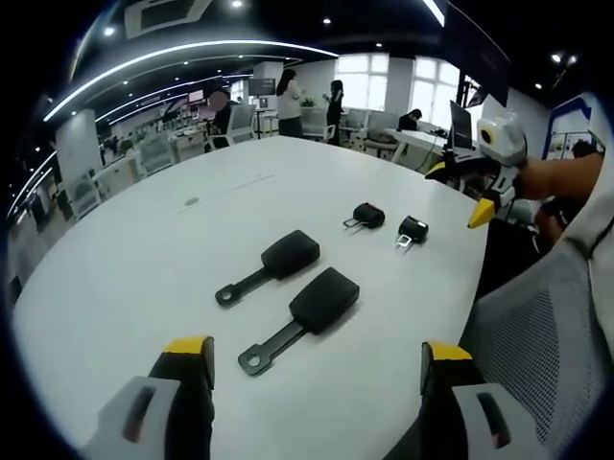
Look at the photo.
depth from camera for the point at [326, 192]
0.454 m or so.
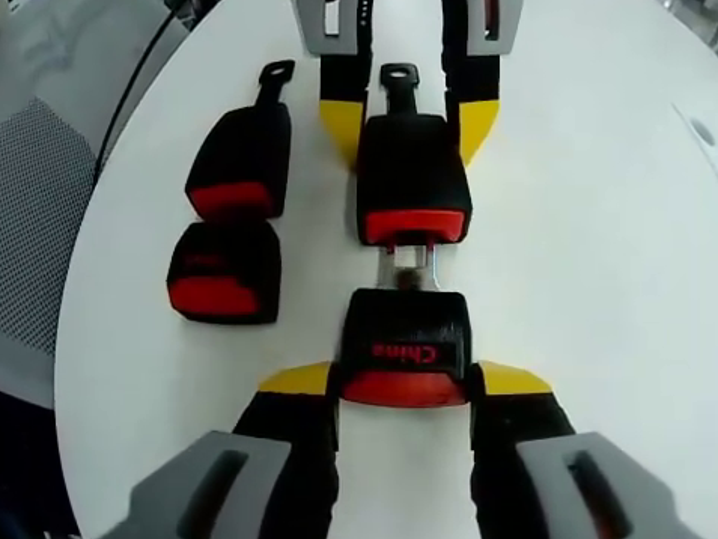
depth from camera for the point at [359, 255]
0.158 m or so.
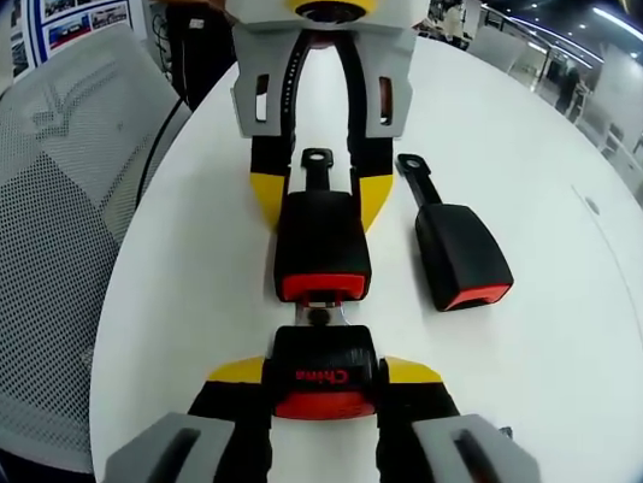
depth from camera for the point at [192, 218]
0.185 m or so.
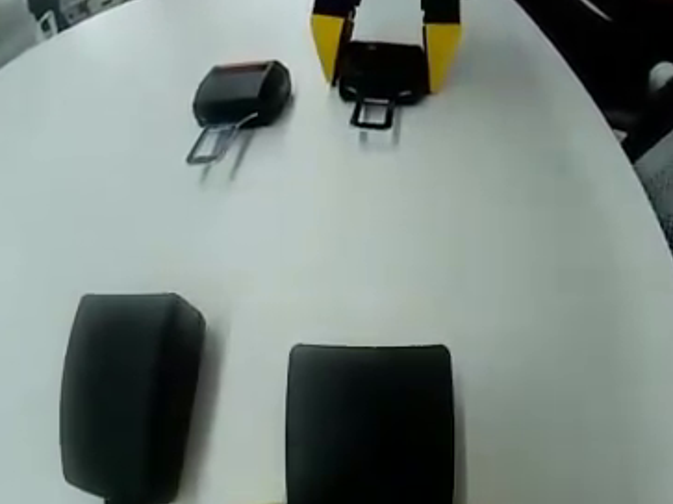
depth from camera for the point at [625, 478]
0.100 m or so.
